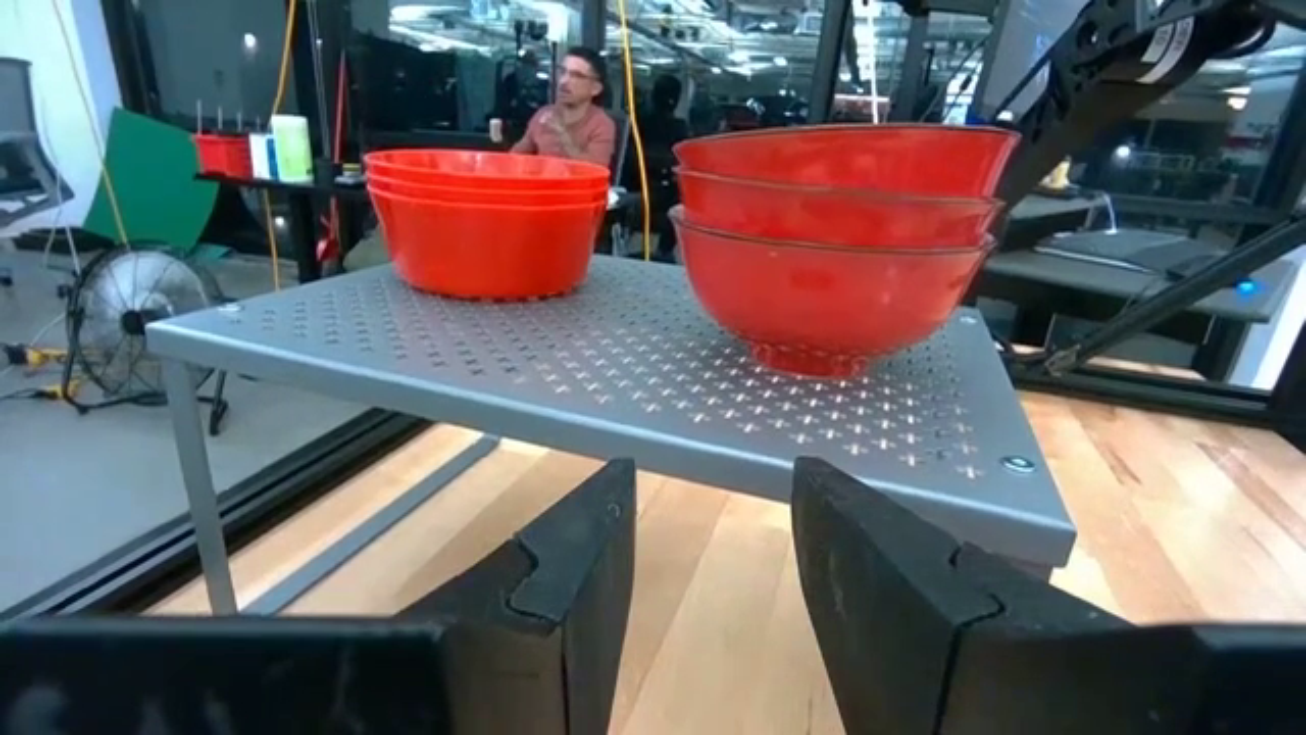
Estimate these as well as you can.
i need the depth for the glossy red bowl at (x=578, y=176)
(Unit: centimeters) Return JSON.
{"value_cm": 35.4}

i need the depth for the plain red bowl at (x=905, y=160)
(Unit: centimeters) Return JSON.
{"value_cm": 19.9}

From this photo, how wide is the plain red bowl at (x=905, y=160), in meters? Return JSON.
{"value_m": 0.018}

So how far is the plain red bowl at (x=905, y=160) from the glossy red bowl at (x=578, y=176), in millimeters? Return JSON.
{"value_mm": 199}

